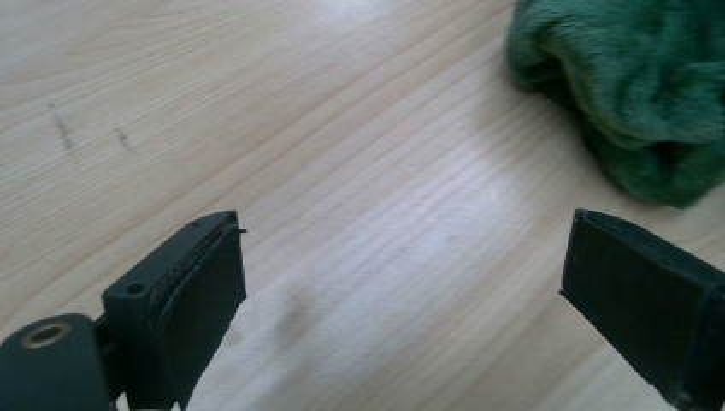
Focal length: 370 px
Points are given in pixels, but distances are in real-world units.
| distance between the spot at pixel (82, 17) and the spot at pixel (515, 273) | 24 cm |
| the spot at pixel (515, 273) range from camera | 14 cm |
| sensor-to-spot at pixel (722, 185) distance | 15 cm |
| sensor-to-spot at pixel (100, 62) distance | 18 cm |
